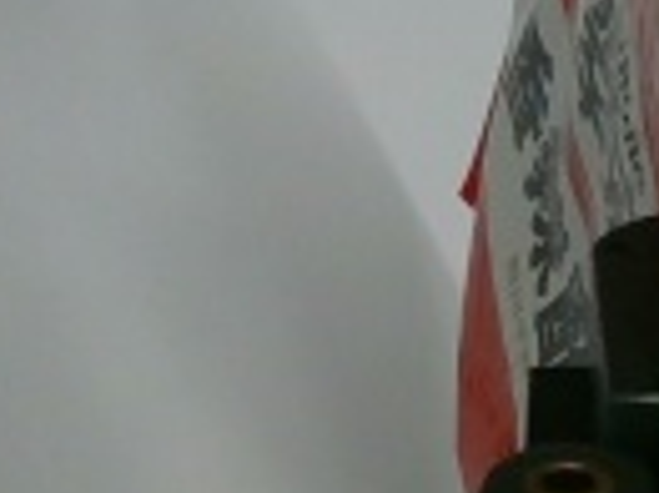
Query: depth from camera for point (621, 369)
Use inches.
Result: roughly 3.2 inches
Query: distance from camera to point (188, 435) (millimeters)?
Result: roughly 344 millimeters
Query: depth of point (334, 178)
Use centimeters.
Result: roughly 36.7 centimeters
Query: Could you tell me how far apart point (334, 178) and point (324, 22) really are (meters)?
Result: roughly 0.058 meters
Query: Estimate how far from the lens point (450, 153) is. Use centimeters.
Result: roughly 36.8 centimeters
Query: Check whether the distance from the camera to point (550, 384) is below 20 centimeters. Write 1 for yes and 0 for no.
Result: 1
